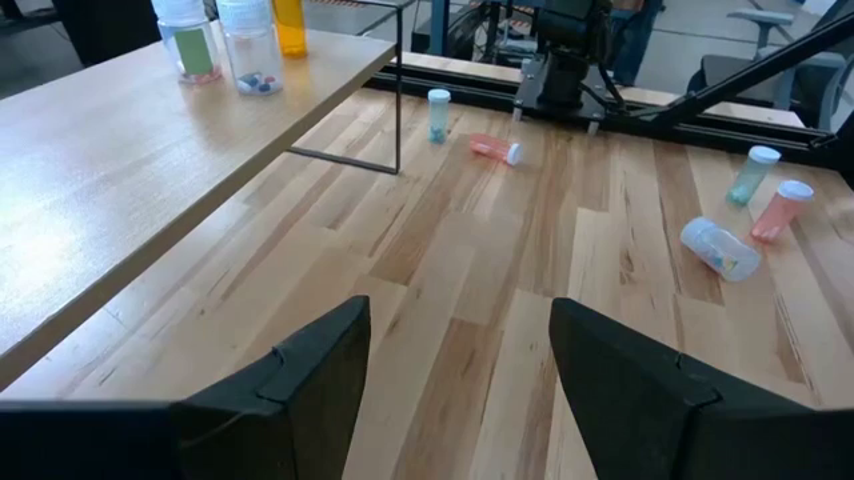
TCP line-up move for the orange bottle near x=295, y=32: 12.5 cm to the left, 9.9 cm up.
forward TCP travel left to the orange bottle near x=295, y=32: 30.6 cm.
forward reach from the gripper tips to the pink bottle near x=793, y=195: 29.0 cm.
the pink bottle near x=793, y=195 left-right offset from the gripper axis: 32.4 cm to the right.
